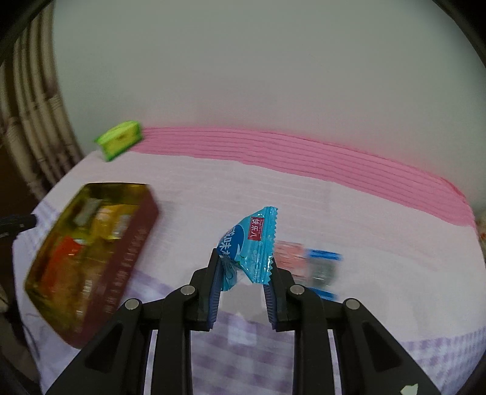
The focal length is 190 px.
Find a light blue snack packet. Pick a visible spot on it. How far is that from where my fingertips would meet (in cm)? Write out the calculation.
Where the fingertips would meet: at (242, 258), depth ≈ 12.9 cm
Light blue snack packet: at (245, 247), depth ≈ 9.4 cm
Ahead = object depth - fingertip depth = 9.4 - 12.9 = -3.5 cm
Right of the fingertips ≈ 0.1 cm
Down from the fingertips ≈ -1.6 cm
Straight-line distance = sqrt(ahead^2 + right^2 + down^2) = sqrt((-3.5)^2 + 0.1^2 + (-1.6)^2) = 3.8 cm
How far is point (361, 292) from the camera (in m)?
0.162
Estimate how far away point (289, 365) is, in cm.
12.2
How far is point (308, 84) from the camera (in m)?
0.311
